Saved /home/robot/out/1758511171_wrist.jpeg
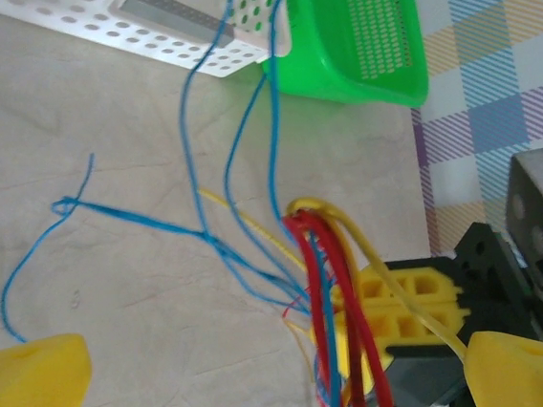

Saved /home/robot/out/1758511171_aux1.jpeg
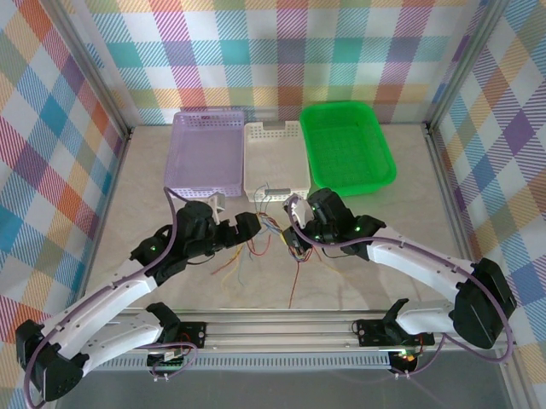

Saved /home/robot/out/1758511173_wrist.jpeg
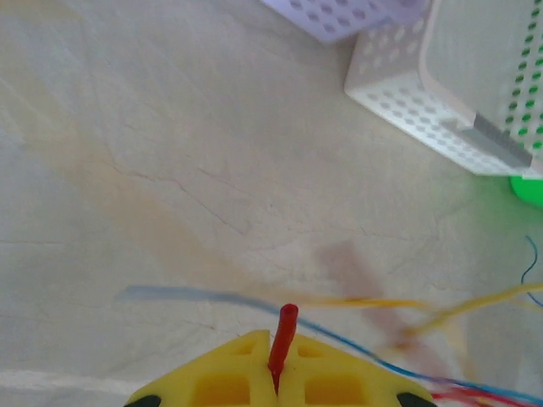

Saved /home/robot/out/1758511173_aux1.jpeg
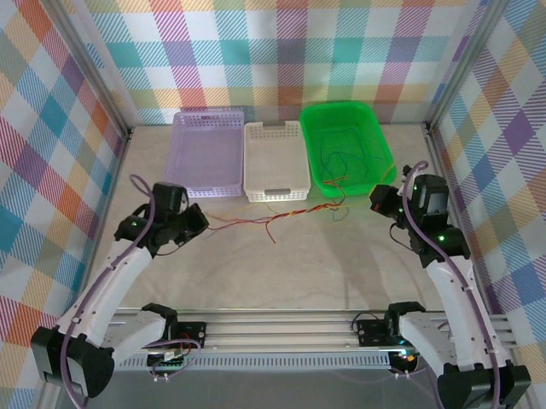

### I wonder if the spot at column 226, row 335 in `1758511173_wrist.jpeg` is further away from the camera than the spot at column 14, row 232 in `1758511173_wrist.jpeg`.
yes

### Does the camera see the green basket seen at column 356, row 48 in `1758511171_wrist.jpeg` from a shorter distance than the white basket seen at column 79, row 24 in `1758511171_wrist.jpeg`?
no

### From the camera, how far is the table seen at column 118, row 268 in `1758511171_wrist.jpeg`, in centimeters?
26.7 cm

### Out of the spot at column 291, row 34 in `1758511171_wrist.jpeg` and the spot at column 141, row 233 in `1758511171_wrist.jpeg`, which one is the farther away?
the spot at column 291, row 34 in `1758511171_wrist.jpeg`

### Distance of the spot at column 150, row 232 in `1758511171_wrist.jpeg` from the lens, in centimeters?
29.0 cm

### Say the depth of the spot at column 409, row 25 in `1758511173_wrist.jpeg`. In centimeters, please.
24.0 cm

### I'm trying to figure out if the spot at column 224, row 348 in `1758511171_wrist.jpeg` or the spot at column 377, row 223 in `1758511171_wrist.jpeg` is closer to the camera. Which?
the spot at column 224, row 348 in `1758511171_wrist.jpeg`

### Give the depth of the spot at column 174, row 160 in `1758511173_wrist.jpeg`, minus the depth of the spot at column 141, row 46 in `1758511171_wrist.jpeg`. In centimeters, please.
-5.3 cm

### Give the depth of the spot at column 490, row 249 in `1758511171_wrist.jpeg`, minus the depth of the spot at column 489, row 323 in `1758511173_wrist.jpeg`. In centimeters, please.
-24.2 cm

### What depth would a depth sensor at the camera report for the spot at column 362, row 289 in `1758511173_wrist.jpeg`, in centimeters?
32.0 cm

